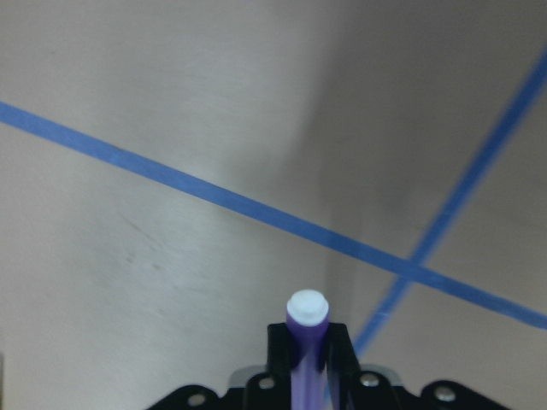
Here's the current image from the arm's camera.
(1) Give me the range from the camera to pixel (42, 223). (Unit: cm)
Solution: 21.4cm
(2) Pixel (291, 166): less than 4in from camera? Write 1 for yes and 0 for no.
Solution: 0
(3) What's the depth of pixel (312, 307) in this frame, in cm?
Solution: 14.5cm
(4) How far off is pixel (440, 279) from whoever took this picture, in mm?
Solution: 227mm
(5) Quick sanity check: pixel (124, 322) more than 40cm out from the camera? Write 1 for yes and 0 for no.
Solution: 0
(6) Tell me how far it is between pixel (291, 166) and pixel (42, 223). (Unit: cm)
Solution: 13.8cm
